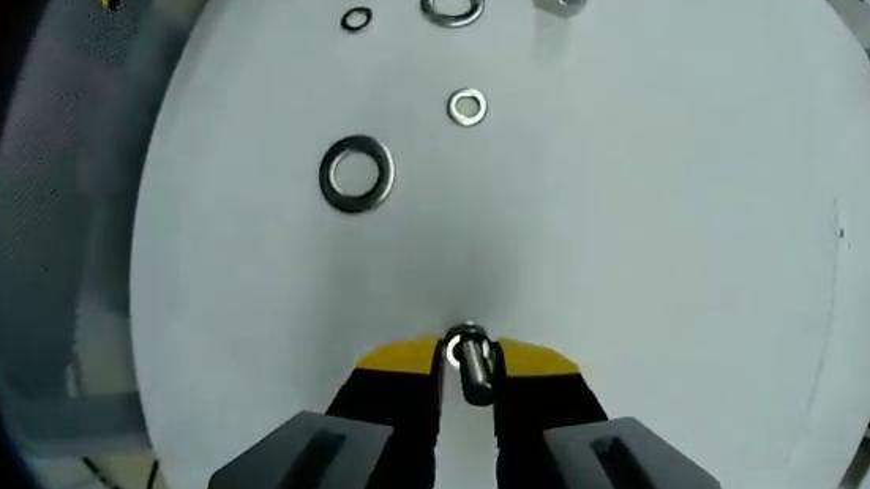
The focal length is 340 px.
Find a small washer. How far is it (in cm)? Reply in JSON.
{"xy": [468, 93], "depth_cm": 15.7}
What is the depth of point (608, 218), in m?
0.149
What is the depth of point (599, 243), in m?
0.147
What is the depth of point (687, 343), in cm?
13.9
